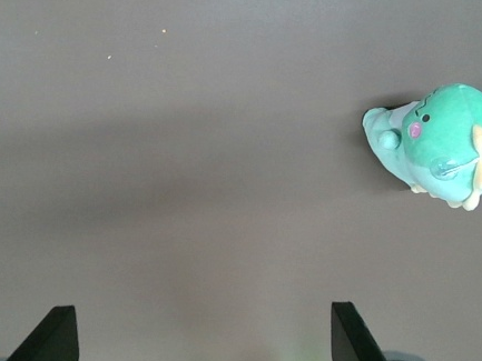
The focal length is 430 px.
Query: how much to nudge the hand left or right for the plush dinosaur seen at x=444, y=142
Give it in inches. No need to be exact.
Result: About 9in to the right.
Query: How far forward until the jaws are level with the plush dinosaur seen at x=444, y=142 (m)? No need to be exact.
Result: The plush dinosaur seen at x=444, y=142 is 0.27m ahead.
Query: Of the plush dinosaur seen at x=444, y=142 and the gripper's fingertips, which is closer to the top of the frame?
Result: The plush dinosaur seen at x=444, y=142 is closer to the top edge than the gripper's fingertips.
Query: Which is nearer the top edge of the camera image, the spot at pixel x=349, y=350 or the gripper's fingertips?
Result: The gripper's fingertips are closer to the top edge than the spot at pixel x=349, y=350.
